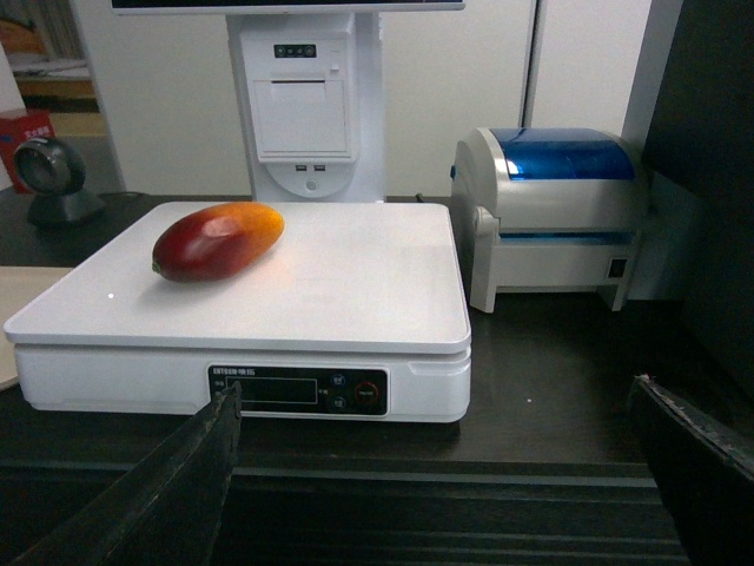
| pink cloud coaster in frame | false |
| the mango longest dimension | 0.115 m |
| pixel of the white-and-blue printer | (x=554, y=214) |
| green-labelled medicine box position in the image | no green-labelled medicine box in view |
